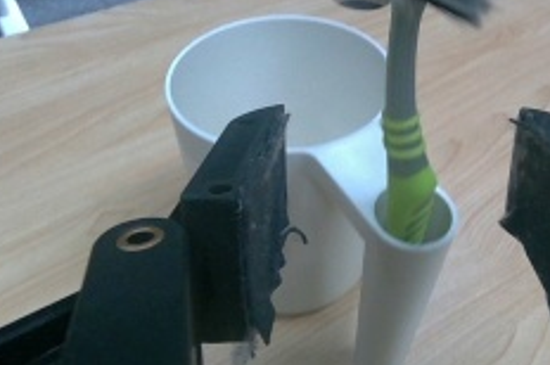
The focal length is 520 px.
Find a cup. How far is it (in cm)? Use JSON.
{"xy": [299, 62], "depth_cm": 20.7}
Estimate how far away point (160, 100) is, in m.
0.306
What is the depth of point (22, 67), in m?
0.321
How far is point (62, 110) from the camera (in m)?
0.293
